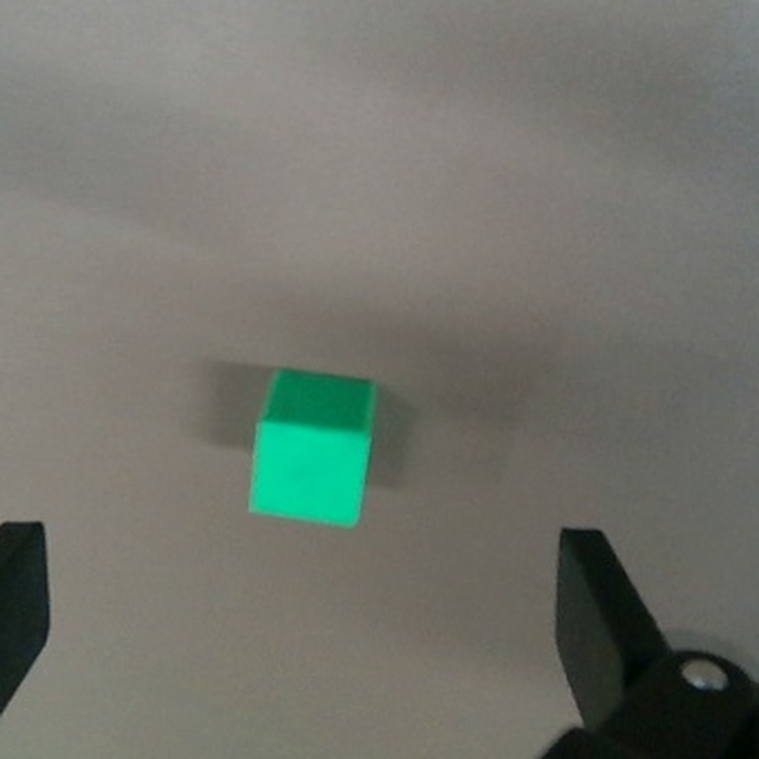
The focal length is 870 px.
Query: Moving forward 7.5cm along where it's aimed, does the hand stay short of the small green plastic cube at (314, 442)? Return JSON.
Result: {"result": true}
